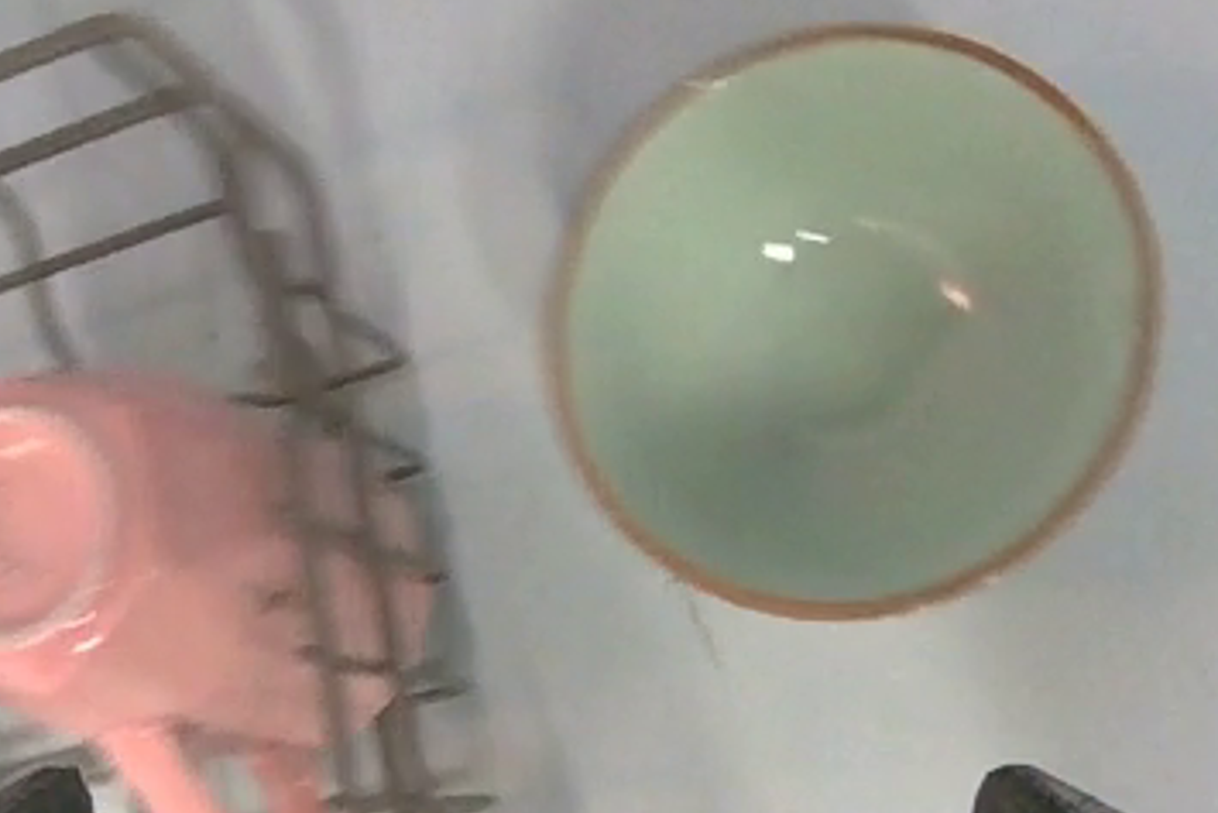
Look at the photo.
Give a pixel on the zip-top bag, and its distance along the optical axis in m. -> not found
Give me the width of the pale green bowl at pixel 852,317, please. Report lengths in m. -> about 0.121 metres
